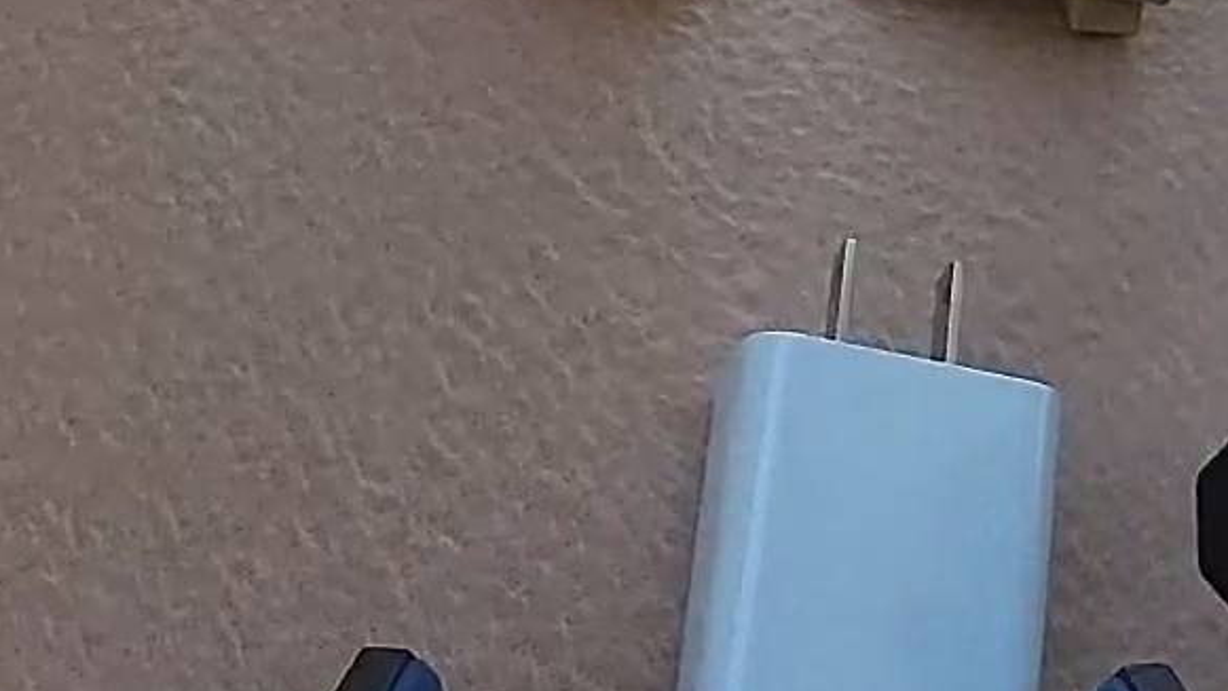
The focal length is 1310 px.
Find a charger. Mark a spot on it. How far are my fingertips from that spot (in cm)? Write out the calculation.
Where the fingertips would meet: pixel (765, 670), depth ≈ 13.1 cm
Charger: pixel (869, 573), depth ≈ 12.3 cm
Ahead = object depth − fingertip depth = 12.3 − 13.1 = -0.8 cm
Right of the fingertips ≈ 1.0 cm
Down from the fingertips ≈ -1.2 cm
Distance = √(ahead² + right² + down²) = √((-0.8)² + 1.0² + (-1.2)²) = 1.8 cm
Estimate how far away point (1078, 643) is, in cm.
14.8
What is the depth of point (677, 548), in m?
0.142
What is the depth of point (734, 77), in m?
0.167
